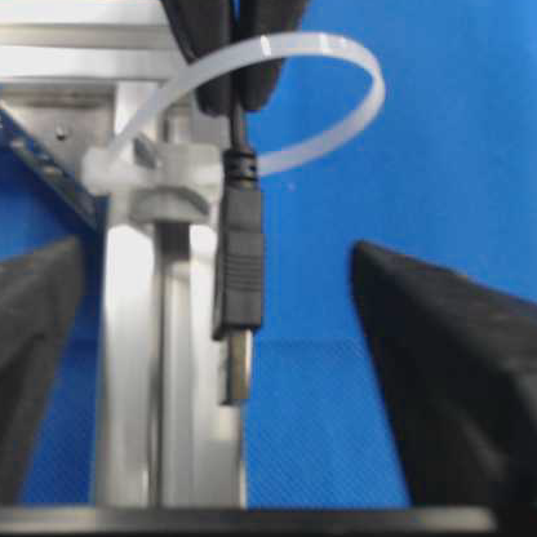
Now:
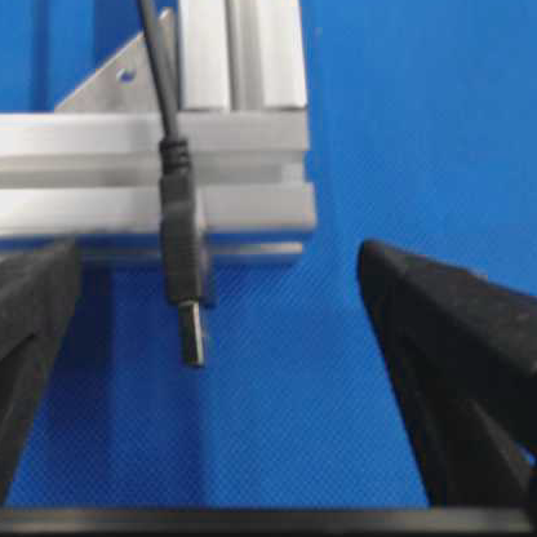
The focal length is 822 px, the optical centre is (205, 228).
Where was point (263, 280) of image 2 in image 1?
out of view
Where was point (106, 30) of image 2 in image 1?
out of view
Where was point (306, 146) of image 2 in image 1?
out of view
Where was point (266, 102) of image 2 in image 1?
out of view
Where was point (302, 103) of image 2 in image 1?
out of view
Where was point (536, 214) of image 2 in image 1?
out of view
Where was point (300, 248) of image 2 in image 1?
out of view
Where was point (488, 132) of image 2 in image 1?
out of view
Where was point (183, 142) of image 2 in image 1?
moved
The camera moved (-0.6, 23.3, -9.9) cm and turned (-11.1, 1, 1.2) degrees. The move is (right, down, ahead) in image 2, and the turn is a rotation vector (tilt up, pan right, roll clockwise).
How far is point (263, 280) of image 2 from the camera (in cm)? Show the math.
Same point in image 1: out of view, so can't triangulate
Depth: about 20.6 cm
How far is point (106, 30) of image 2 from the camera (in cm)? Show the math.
Same point in image 1: out of view, so can't triangulate
Depth: about 22.7 cm
